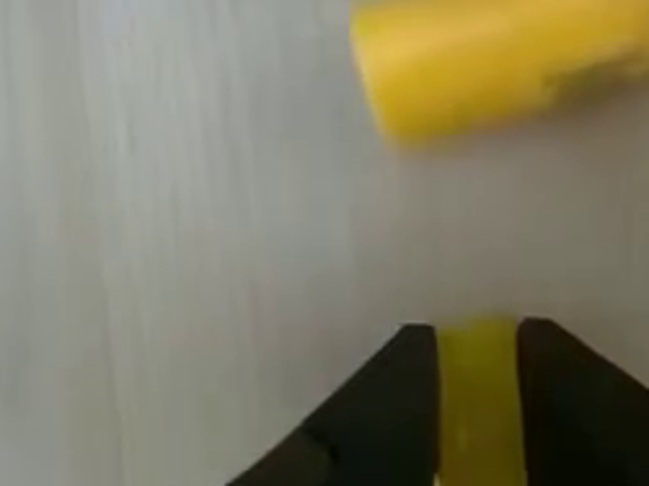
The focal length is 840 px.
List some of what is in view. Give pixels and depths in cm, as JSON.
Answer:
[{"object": "yellow marker", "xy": [474, 425], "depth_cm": 10.3}]

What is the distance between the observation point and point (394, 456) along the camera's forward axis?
2.80 inches

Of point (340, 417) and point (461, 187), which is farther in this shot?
point (461, 187)

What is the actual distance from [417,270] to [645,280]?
0.028 metres

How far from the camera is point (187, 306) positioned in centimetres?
10.8

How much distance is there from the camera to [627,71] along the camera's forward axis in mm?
93

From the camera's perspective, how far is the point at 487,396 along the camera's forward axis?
0.336 ft

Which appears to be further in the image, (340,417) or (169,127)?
(169,127)

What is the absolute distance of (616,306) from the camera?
0.098 metres

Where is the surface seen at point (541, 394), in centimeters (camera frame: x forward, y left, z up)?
(8.9, -2.4, -1.6)

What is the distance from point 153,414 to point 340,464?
47 mm

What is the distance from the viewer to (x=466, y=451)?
0.337 ft

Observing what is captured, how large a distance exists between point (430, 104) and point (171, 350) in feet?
0.148

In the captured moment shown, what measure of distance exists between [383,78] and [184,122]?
1.04 inches

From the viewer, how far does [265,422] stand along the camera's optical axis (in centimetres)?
11.0

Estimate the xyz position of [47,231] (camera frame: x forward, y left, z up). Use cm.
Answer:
(11.0, 3.5, 0.2)

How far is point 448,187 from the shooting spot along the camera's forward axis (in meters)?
0.103
